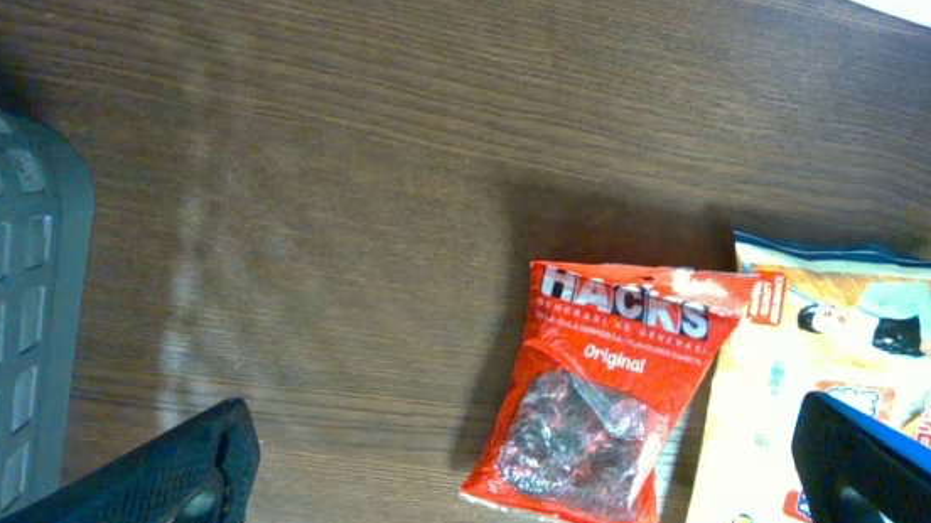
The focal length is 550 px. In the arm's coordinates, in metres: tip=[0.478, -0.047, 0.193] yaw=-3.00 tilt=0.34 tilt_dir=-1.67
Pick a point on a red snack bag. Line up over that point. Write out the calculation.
Red snack bag: at (631, 324)
Where the gripper would land: (496, 247)
Gap right in the image ~ 0.067 m
Gap up in the image ~ -0.035 m
Image right, in the arm's axes = (cos(yaw), sin(yaw)) = (cos(-3.00), sin(-3.00)) = (-0.990, -0.141)
Image up, in the arm's axes = (-sin(yaw), cos(yaw)) = (0.141, -0.990)
Move = gap right * image right + gap up * image up = 0.067 * (-0.990, -0.141) + (-0.035) * (0.141, -0.990) = (-0.071, 0.025) m
Target = tip + move = (0.478, -0.047) + (-0.071, 0.025) = (0.407, -0.022) m
Distance to move = sqrt((-0.071)**2 + 0.025**2) = 0.075 m
Lined up already (within 0.02 m)? 0.075 >= 0.02, so no
